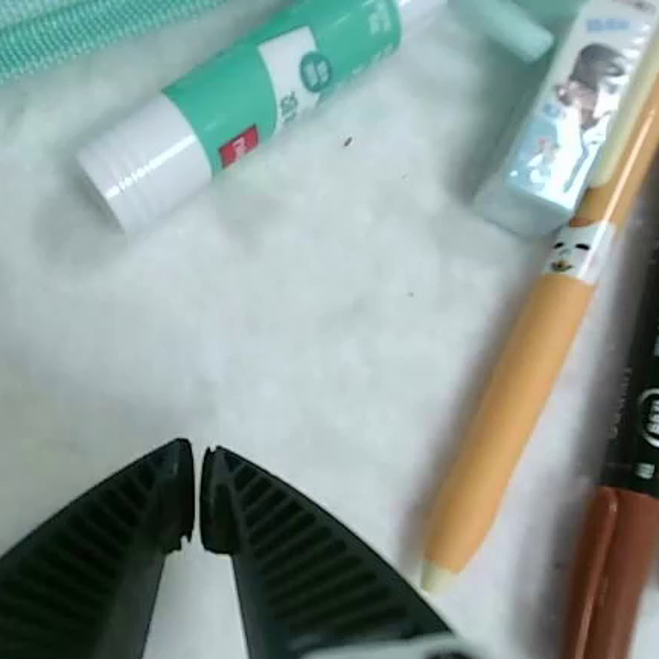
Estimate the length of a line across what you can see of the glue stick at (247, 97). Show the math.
True span ~ 2.0 cm
Edges: (217, 55), (274, 134)
Span in pixels = sqrt((274 - 217)**2 + (134 - 55)**2) = 97 px
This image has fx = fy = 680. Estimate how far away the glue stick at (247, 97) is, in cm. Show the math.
Distance from the camera = focal length * true span / span in pixels = 680 * 2.0 / 97 = 14.0 cm
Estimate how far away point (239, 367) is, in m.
0.156
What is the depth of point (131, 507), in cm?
11.6
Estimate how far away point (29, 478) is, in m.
0.152
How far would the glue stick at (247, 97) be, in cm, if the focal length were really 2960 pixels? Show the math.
Distance from the camera = focal length * true span / span in pixels = 2960 * 2.0 / 97 = 61.0 cm
